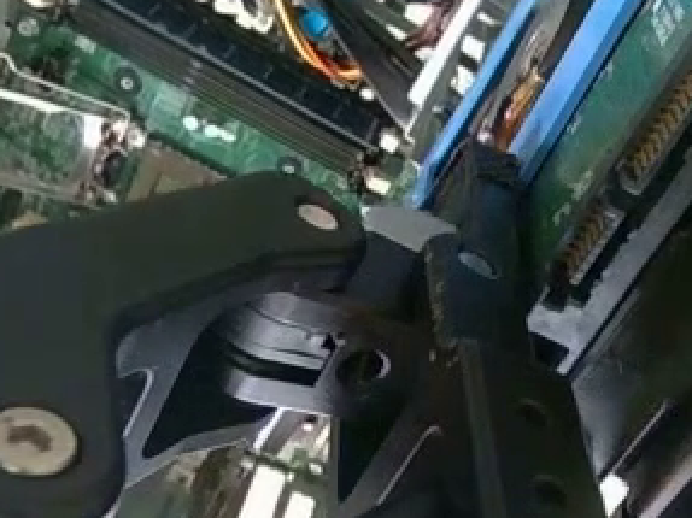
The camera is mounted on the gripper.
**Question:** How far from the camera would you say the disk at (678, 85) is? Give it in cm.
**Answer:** 11.3

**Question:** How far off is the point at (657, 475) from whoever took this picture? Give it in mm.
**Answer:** 119

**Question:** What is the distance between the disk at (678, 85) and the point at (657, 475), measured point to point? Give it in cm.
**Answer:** 5.0

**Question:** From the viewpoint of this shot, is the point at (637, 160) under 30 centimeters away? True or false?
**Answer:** True.

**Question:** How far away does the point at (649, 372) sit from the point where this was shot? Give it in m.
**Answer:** 0.125

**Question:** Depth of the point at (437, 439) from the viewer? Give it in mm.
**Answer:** 91

